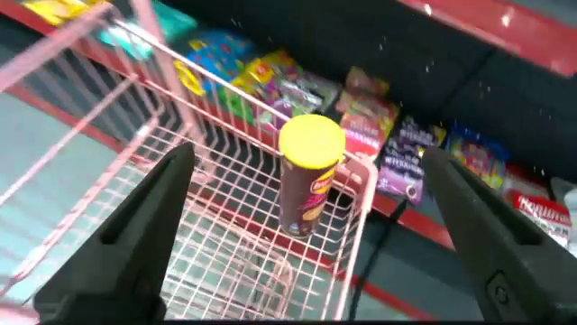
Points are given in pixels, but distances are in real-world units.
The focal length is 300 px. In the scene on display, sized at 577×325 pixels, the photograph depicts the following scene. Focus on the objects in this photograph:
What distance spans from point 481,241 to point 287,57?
31.13 inches

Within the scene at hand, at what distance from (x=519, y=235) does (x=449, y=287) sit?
1.101 metres

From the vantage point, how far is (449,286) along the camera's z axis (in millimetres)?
1004

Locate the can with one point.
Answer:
[309,176]

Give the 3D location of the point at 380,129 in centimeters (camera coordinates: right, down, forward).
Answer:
(21.0, -8.7, 69.8)

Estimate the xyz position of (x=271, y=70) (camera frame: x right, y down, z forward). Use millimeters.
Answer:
(-51, -247, 764)

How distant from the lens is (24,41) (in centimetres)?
116.2

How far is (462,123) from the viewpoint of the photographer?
77.2cm

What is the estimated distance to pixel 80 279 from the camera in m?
0.068

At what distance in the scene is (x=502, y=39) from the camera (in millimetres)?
338

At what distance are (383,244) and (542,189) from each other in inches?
18.42

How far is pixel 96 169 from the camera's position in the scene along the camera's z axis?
3.584ft

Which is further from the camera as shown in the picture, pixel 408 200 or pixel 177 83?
pixel 408 200

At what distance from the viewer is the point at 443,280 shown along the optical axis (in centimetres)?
100.9

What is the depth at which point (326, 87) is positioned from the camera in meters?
0.789

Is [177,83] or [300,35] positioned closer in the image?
[177,83]

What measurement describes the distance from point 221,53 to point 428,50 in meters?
0.498

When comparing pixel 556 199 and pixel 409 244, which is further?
pixel 409 244
